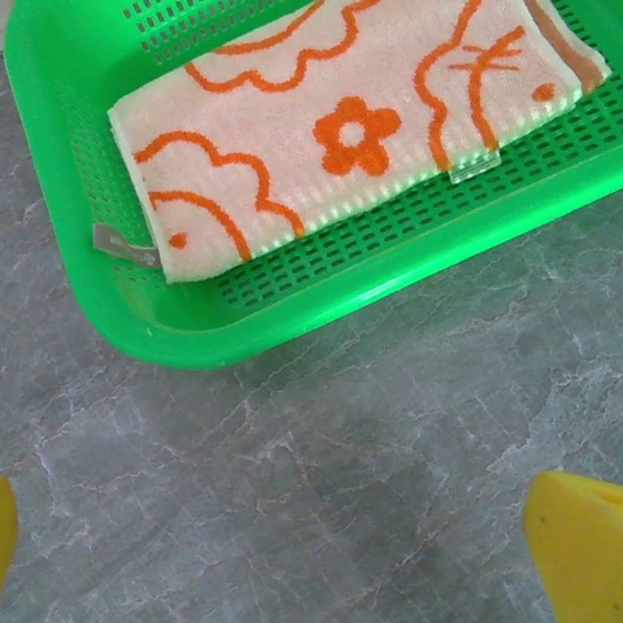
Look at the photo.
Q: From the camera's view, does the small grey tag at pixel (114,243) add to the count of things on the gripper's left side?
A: Yes.
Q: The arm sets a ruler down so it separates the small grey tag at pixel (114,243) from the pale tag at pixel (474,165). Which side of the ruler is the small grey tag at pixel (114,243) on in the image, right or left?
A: Left.
